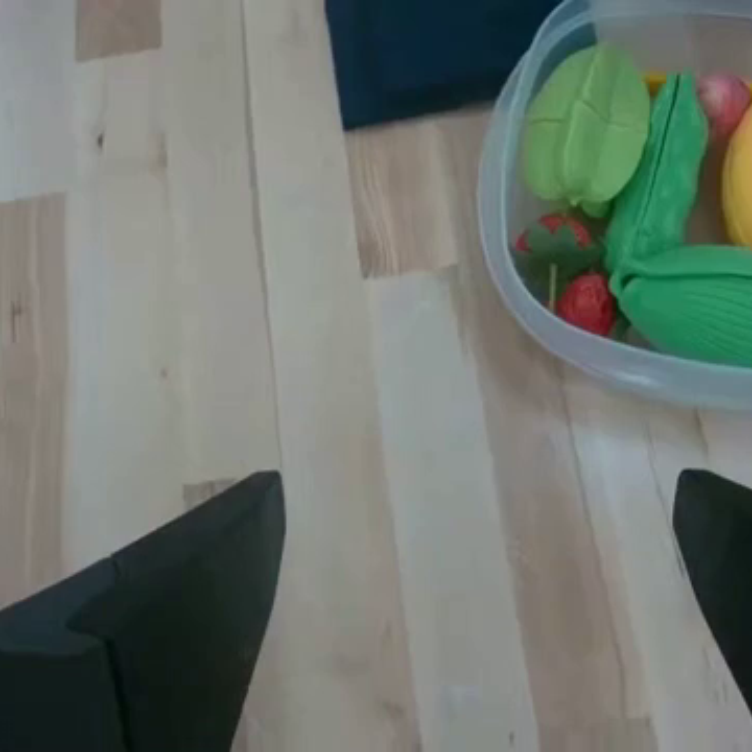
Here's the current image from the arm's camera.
to reach the produce near [585, 134] the gripper should move how much each direction in its frame
(1) right: 5.5 cm, down: 5.2 cm, forward: 19.0 cm (2) left: 5.5 cm, up: 5.2 cm, forward: 19.0 cm (3) left: 5.5 cm, down: 5.2 cm, forward: 19.0 cm (4) right: 5.5 cm, up: 5.2 cm, forward: 19.0 cm
4
